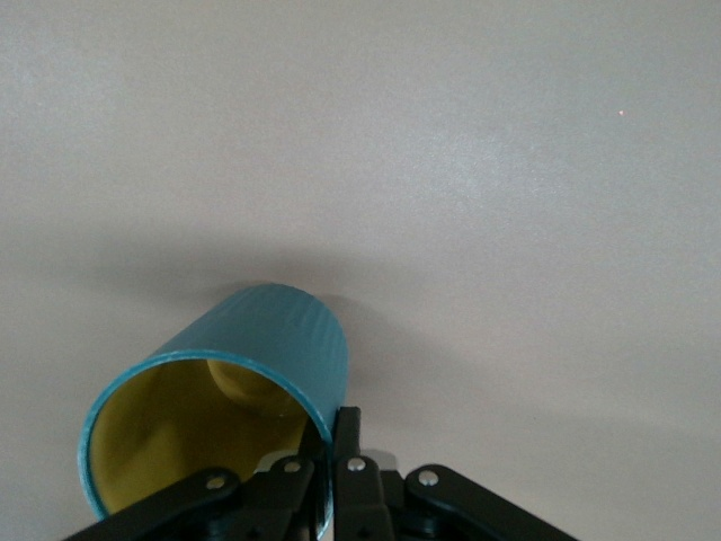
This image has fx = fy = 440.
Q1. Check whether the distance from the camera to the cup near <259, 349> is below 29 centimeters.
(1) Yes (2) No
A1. 1

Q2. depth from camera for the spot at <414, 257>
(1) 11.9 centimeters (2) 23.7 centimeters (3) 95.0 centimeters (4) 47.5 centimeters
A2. 2

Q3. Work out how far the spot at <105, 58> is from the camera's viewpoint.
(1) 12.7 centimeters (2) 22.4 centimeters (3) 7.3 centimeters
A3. 2

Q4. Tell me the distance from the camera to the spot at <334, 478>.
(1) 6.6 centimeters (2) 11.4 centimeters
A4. 2

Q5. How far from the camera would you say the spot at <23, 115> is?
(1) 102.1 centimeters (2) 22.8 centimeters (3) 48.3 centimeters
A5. 2

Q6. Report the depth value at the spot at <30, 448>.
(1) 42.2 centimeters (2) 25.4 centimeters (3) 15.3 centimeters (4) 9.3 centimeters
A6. 2

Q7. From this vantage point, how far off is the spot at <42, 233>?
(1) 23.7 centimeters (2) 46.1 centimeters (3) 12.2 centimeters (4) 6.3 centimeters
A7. 1

